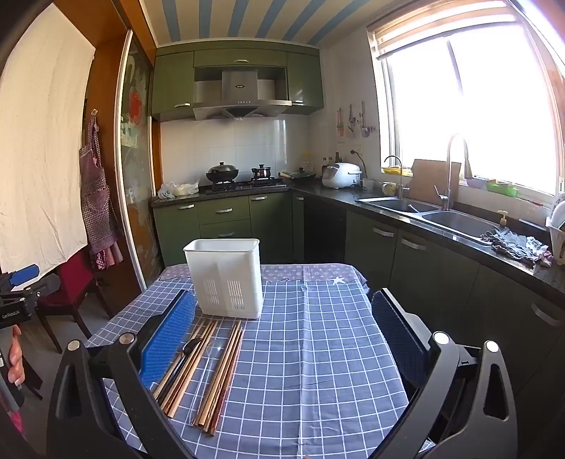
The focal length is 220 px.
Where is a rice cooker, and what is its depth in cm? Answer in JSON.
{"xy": [340, 174], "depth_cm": 166.9}
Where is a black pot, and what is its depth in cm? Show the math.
Pixel: (222, 172)
Edges: (205, 174), (238, 169)
Apparent span = √((238 − 205)² + (174 − 169)²) = 33 px
Actual span ≈ 31.2 cm
Depth = focal length × actual span ÷ apparent span = 220 × 31.2 ÷ 33 = 208.0 cm
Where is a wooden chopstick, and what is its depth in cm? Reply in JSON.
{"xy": [191, 368], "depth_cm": 29.0}
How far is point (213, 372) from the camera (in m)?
0.290
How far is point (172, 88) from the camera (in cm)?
152.3
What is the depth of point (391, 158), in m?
1.515
